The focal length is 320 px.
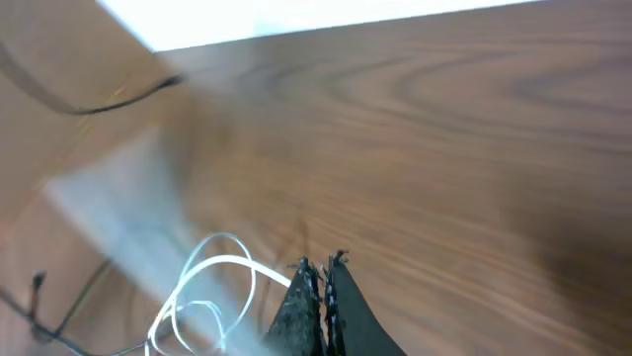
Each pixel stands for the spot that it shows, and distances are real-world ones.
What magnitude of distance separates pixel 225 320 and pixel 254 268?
0.162ft

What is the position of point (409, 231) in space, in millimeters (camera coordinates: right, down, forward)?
(70, 41, 233)

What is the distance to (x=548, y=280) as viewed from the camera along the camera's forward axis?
0.581ft

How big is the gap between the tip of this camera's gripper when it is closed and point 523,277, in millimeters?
153

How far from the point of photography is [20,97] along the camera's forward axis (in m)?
0.714

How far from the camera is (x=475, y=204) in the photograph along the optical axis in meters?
0.219

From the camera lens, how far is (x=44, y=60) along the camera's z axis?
730mm

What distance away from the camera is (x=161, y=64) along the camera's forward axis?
0.765 metres

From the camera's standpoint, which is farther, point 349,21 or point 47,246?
point 47,246

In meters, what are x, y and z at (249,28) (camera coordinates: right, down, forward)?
(-0.110, -0.255, 0.551)

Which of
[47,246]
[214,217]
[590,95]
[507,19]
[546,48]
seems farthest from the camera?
[47,246]

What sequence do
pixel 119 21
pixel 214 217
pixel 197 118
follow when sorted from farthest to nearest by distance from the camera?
pixel 119 21 > pixel 197 118 > pixel 214 217

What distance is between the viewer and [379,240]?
0.792 feet

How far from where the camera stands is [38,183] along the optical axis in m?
0.762

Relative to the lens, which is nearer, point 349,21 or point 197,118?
point 349,21

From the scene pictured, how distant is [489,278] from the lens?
192mm

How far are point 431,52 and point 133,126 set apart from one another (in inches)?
22.94

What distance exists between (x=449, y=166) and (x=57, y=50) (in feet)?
2.967

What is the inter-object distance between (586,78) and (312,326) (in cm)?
26.9

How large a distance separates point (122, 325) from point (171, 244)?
96mm

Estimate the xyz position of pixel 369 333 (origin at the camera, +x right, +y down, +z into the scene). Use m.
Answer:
(0.011, 0.030, 0.061)

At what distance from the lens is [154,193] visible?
0.457 m

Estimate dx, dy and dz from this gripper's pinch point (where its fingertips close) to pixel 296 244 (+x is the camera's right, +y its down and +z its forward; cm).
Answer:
(-1.4, 2.5, 18.6)

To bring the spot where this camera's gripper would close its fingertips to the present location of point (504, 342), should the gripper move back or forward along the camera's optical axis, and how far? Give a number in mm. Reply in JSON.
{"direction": "forward", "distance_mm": 78}

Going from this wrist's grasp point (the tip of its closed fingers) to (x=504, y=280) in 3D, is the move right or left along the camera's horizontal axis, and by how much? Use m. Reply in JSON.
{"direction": "right", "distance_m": 0.113}

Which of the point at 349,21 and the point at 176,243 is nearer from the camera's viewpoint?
the point at 176,243

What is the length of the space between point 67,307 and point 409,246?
0.458 meters
